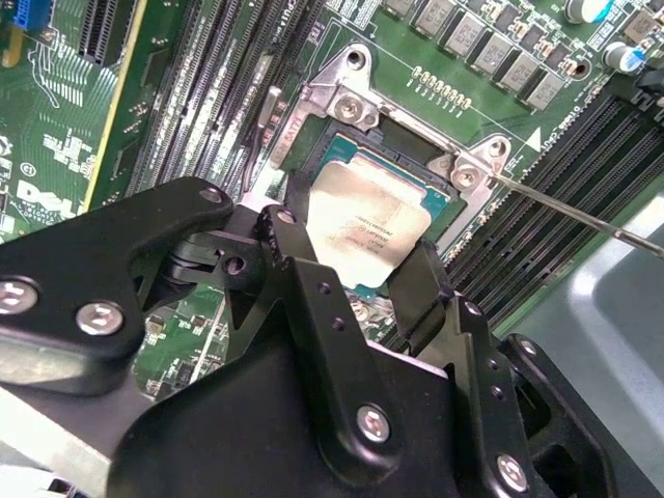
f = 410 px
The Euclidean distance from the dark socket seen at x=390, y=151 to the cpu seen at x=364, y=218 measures 2.4 centimetres.
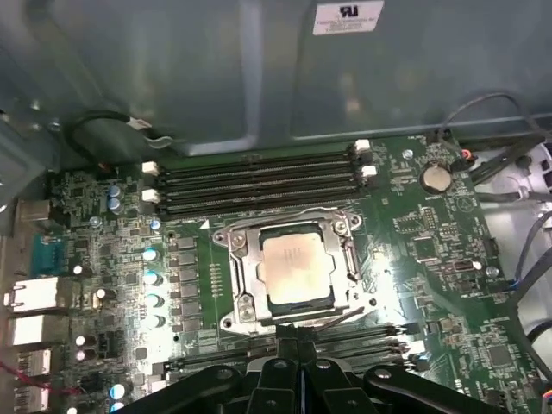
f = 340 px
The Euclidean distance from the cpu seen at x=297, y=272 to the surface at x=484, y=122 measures 19.1 centimetres.
